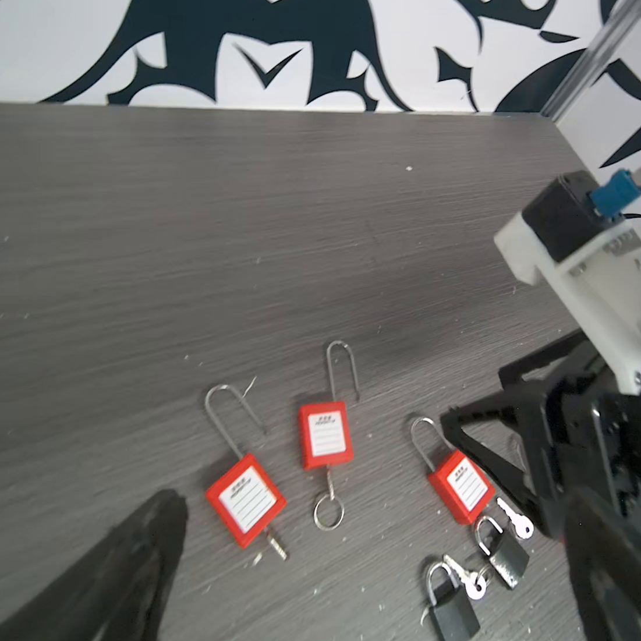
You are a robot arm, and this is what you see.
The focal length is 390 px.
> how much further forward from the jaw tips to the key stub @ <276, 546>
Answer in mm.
114 mm
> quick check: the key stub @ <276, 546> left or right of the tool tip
left
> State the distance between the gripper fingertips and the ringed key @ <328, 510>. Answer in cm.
24.8 cm
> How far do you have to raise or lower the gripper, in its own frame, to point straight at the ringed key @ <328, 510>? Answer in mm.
down: 199 mm
